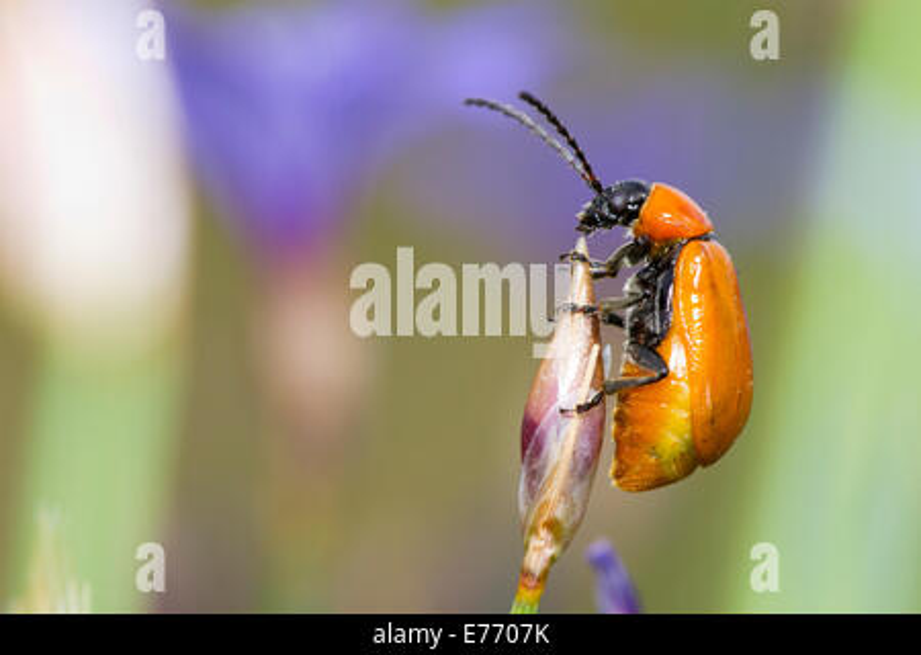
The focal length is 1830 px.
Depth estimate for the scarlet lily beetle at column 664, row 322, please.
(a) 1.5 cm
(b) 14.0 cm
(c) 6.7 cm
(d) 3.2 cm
c
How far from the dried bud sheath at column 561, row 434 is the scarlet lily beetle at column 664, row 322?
1.4 cm.
